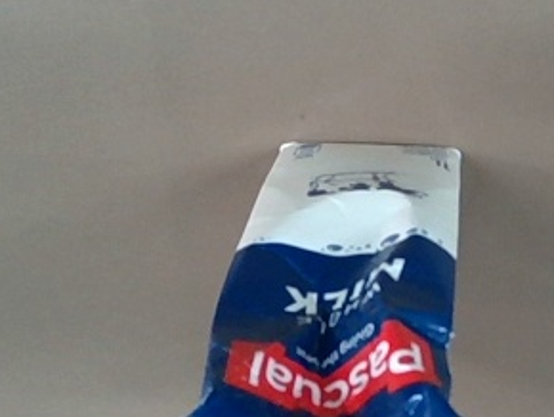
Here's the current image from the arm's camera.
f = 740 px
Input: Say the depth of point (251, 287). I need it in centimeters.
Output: 19cm.
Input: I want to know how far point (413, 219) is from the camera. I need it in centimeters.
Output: 21cm.
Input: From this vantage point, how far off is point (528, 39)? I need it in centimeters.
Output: 28cm.
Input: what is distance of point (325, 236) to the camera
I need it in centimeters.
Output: 22cm.
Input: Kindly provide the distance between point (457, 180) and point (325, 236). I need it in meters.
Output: 0.07m.
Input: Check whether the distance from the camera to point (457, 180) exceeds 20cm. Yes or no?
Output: Yes.
